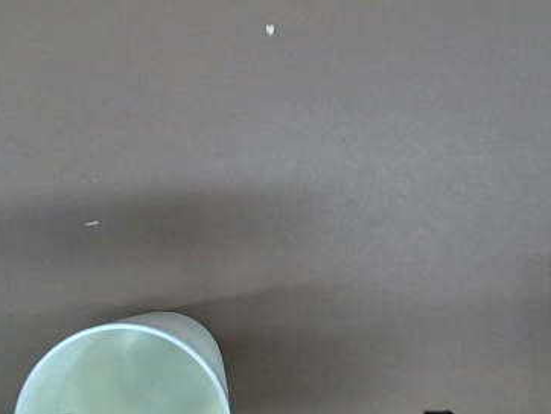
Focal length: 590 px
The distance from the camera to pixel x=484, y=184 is 11.2in.
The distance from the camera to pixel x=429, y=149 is 11.2in.
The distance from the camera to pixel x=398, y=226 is 11.2in.
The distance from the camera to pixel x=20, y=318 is 11.2in.
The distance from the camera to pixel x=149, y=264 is 11.2in.
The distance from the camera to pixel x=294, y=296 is 11.2in.
